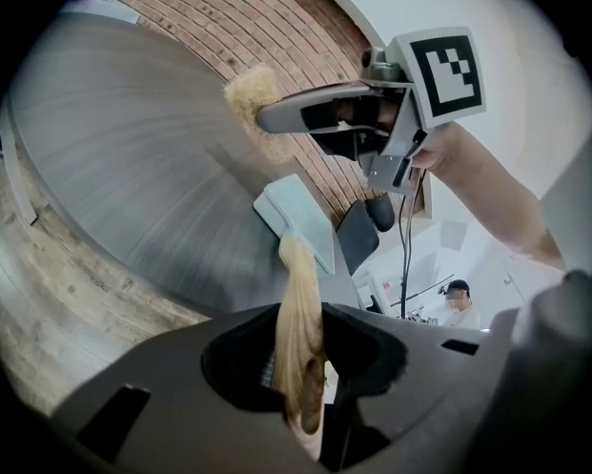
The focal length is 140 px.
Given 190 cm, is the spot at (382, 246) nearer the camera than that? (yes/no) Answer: Yes
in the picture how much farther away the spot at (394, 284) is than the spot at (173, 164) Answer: 119.3 cm
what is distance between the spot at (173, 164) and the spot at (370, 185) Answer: 20.3 cm
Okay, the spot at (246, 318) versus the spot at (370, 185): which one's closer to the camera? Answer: The spot at (246, 318)
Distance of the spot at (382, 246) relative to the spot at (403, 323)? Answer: 123.4 cm
